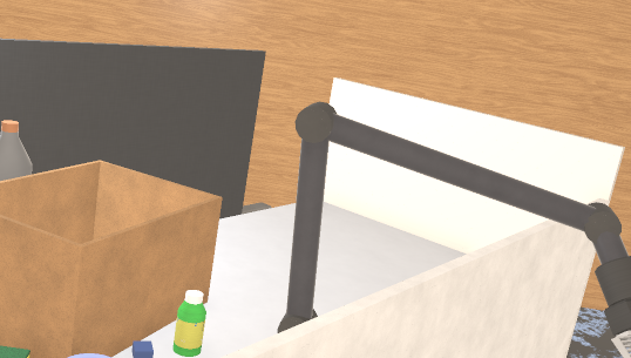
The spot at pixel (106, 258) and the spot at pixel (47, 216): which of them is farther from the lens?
The spot at pixel (47, 216).
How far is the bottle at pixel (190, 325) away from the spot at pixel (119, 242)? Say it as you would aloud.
Twenty centimetres.
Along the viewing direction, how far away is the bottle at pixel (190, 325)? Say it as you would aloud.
One hundred twenty-four centimetres.
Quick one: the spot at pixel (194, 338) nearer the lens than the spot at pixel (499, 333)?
Yep.
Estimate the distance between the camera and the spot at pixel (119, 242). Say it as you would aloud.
One hundred fifteen centimetres.
